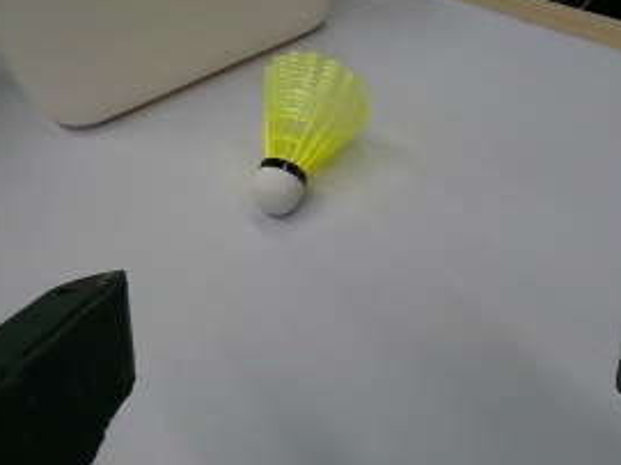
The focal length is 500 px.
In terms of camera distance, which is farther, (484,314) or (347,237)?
(347,237)

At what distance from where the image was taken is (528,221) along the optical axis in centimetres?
24.2

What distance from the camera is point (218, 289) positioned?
233mm

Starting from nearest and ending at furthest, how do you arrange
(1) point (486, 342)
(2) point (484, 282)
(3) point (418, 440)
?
1. (3) point (418, 440)
2. (1) point (486, 342)
3. (2) point (484, 282)

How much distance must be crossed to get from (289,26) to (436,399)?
0.315 m

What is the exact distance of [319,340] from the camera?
207mm

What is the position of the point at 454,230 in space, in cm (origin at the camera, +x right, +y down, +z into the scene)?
(7.1, -0.1, 24.3)

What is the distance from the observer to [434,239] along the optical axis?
240 millimetres

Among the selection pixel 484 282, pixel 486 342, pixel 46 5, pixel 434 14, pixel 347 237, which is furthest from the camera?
pixel 434 14

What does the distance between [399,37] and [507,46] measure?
82 millimetres

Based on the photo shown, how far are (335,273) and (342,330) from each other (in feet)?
0.105

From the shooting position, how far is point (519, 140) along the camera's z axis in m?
0.290

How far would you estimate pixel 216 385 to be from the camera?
0.197 metres

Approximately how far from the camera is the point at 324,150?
26.8cm

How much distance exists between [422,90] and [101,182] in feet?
0.708

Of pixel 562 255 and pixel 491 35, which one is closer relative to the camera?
pixel 562 255

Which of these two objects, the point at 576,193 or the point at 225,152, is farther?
the point at 225,152

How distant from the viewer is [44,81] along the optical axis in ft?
1.027

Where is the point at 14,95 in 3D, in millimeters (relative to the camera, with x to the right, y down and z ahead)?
(-228, -106, 391)

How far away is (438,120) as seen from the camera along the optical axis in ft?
1.029

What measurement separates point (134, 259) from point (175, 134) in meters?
0.111

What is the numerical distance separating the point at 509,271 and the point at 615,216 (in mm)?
67

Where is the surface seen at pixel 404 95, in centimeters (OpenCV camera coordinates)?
(6.4, -9.3, 33.8)
